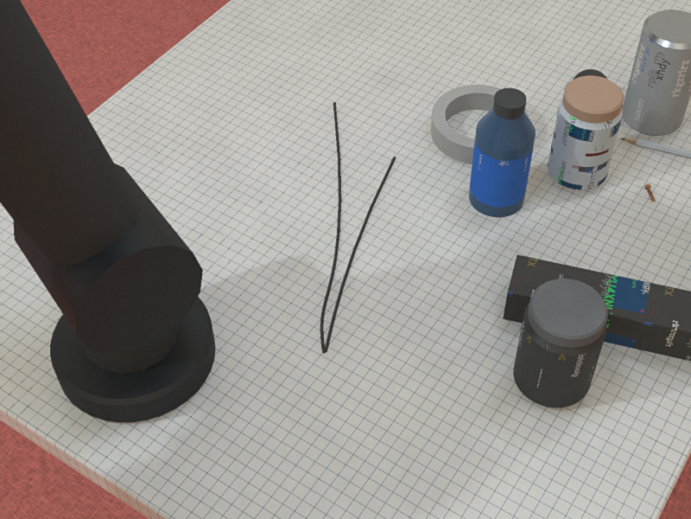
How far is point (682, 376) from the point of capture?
2.887 ft

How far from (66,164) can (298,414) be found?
31.5 cm

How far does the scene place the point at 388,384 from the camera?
34.62 inches

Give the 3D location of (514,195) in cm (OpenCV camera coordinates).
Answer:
(16.8, -6.4, 98.9)

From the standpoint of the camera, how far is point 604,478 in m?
0.816

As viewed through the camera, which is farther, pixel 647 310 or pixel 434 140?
pixel 434 140

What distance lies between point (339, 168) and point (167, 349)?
0.990ft

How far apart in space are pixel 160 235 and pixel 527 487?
0.357 m

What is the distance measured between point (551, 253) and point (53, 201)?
1.646 feet

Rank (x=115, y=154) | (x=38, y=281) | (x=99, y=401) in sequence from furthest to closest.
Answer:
(x=115, y=154) → (x=38, y=281) → (x=99, y=401)

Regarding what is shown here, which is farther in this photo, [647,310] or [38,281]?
[38,281]

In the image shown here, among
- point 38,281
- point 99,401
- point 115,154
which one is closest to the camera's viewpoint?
point 99,401

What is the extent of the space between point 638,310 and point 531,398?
12.5 centimetres

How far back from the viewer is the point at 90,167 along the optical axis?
2.240 ft

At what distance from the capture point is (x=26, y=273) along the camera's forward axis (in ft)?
3.182

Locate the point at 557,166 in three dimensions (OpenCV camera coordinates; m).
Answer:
(0.217, -0.095, 1.020)

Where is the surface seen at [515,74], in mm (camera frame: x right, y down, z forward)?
(197, -214, 1158)

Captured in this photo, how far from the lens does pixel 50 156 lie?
649 mm

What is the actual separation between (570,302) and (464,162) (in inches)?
11.65

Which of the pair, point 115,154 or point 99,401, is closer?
point 99,401

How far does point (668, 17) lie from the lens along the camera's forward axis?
1.023 metres

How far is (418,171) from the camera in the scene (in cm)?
105.5

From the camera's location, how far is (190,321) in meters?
0.884
